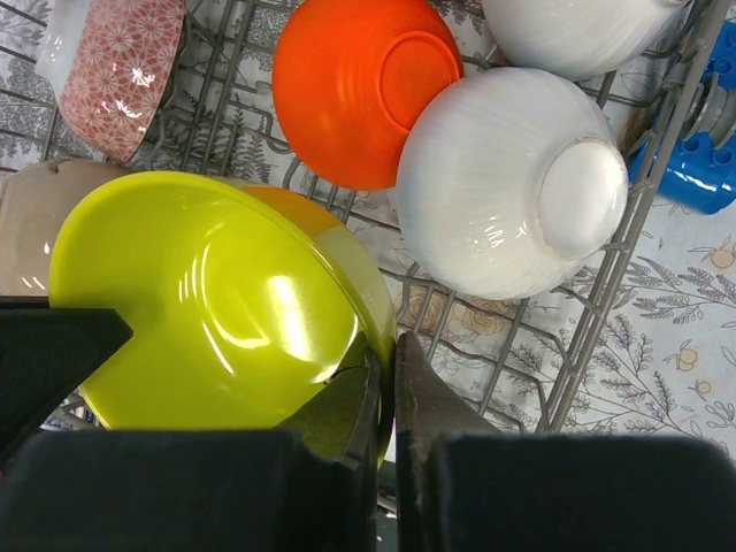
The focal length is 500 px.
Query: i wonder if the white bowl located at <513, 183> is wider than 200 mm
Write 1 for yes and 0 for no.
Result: 0
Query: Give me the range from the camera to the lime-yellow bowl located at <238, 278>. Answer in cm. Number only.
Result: 18
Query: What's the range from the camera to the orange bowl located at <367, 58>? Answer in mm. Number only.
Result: 229
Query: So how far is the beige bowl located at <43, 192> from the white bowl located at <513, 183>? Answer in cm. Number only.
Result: 26
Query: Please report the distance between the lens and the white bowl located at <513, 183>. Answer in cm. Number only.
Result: 21
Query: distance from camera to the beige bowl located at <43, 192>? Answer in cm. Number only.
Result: 28
